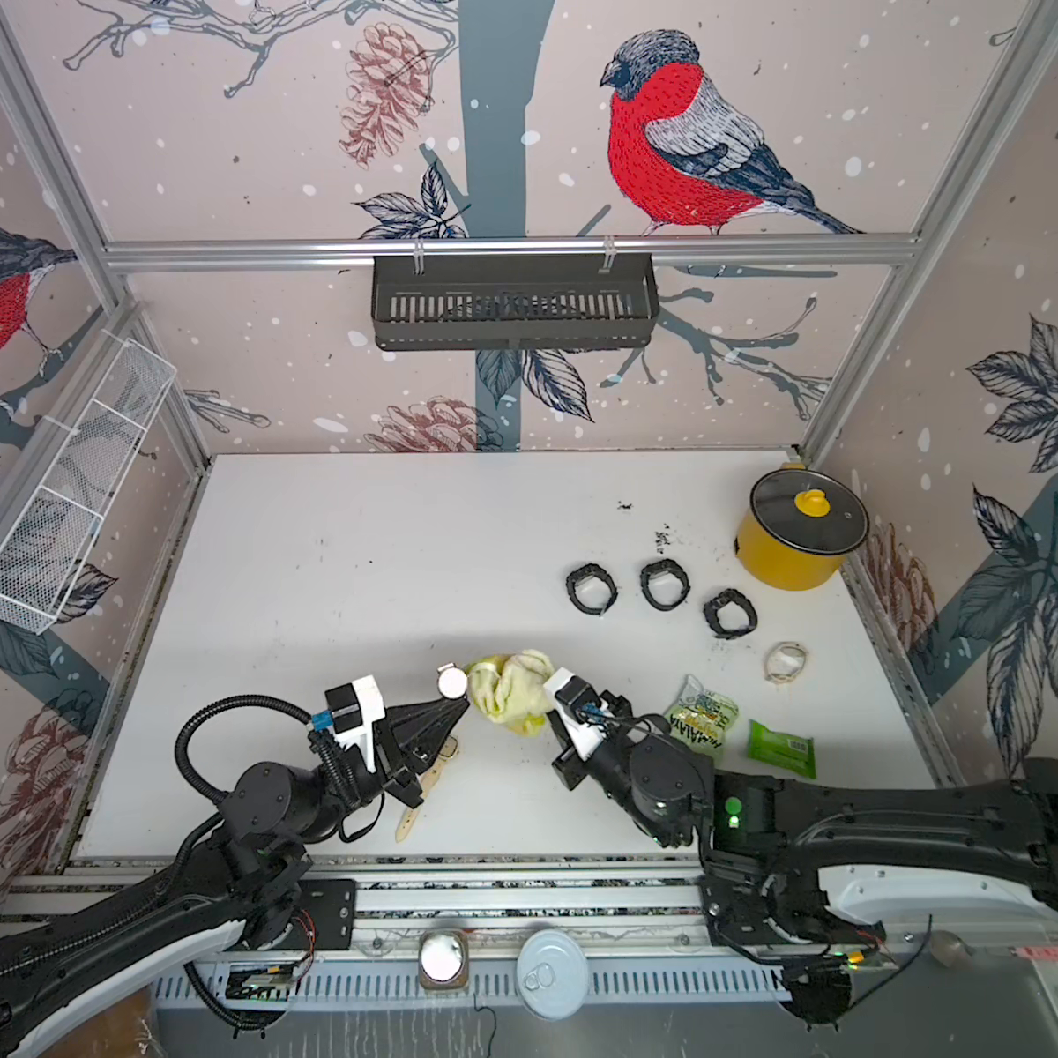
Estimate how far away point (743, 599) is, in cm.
99.7
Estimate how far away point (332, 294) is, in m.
1.021
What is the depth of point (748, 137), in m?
0.859
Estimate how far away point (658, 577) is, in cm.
102.7
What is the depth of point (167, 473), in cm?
118.6
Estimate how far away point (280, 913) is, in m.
0.647
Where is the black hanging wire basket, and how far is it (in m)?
(496, 301), 1.079 m
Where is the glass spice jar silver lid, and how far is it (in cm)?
(443, 951), 63.7 cm
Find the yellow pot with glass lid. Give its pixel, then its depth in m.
(798, 526), 0.983 m
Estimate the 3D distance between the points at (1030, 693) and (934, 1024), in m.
0.383
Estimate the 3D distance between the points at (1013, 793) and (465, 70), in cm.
92.4
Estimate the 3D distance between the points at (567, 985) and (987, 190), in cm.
109.9
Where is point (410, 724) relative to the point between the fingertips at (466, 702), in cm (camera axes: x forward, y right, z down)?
-2.5, -5.5, 1.4
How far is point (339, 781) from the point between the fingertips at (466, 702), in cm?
14.2
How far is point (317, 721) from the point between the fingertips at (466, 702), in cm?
15.5
